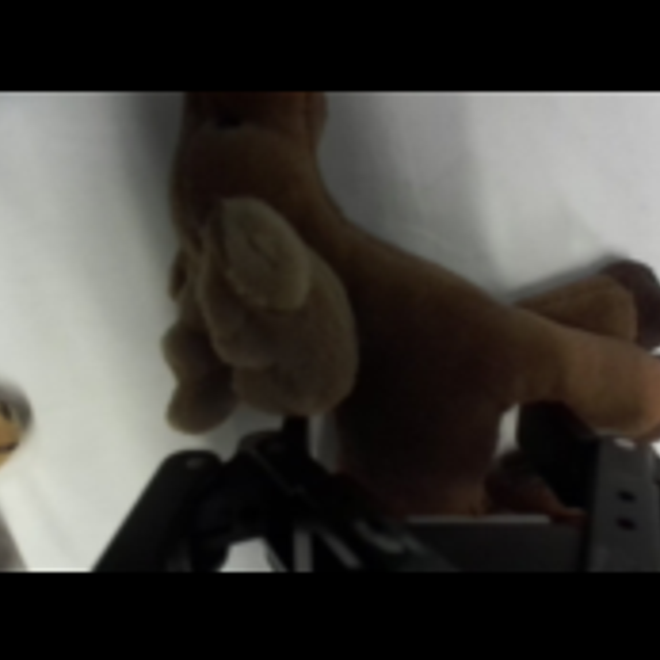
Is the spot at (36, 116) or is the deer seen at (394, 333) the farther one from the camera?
The spot at (36, 116)
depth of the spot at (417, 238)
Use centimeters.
Approximately 16.7 cm
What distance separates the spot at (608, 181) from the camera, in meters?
Approximately 0.167 m
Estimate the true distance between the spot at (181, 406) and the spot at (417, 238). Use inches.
Approximately 3.9 in
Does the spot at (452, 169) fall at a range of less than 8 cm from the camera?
Nope
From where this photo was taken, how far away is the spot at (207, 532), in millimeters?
Approximately 98 mm
